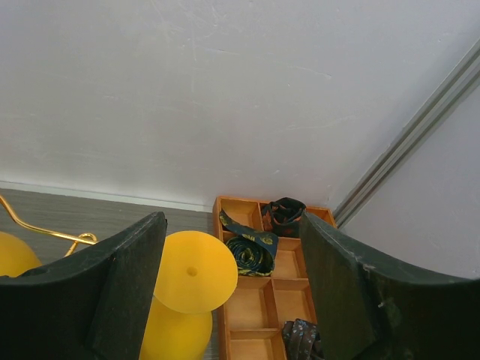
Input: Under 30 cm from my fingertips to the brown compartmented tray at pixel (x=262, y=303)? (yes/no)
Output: No.
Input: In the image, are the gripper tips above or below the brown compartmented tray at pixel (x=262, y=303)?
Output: Above.
